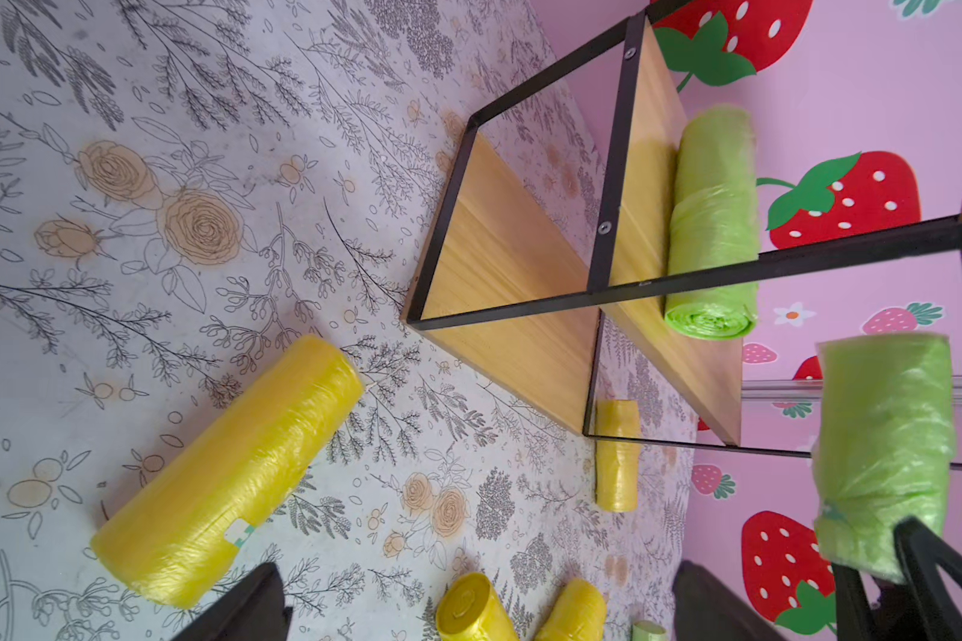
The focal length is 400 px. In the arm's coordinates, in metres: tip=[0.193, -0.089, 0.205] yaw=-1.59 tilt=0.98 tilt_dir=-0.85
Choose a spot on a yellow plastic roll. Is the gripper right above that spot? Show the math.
Yellow plastic roll: pixel (170, 544)
Going straight down, the gripper lands at: (255, 487)
Error right in the picture ≈ -0.033 m
Error up in the picture ≈ -0.019 m
Picture right, in the arm's axes = (cos(yaw), sin(yaw)) = (cos(-1.59), sin(-1.59)) = (-0.019, -1.000)
Picture up, in the arm's axes = (-sin(yaw), cos(yaw)) = (1.000, -0.019)
Move = error right × picture right + error up × picture up = -0.033 × (-0.019, -1.000) + (-0.019) × (1.000, -0.019) = (-0.018, 0.033) m
Target = tip + move = (0.193, -0.089) + (-0.018, 0.033) = (0.175, -0.056) m
Length of the move = √((-0.018)² + 0.033²) = 0.038 m
Lined up (within 0.02 m)? 0.038 ≥ 0.02, so no
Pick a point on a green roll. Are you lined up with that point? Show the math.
Green roll: pixel (884, 451)
Going straight down, the gripper lands at: (255, 487)
Error right in the picture ≈ 0.241 m
Error up in the picture ≈ 0.013 m
Picture right, in the arm's axes = (cos(yaw), sin(yaw)) = (cos(-1.59), sin(-1.59)) = (-0.019, -1.000)
Picture up, in the arm's axes = (-sin(yaw), cos(yaw)) = (1.000, -0.019)
Move = error right × picture right + error up × picture up = 0.241 × (-0.019, -1.000) + 0.013 × (1.000, -0.019) = (0.008, -0.241) m
Target = tip + move = (0.193, -0.089) + (0.008, -0.241) = (0.201, -0.330) m
Length of the move = √(0.008² + (-0.241)²) = 0.241 m
Lined up (within 0.02 m)? 0.241 ≥ 0.02, so no
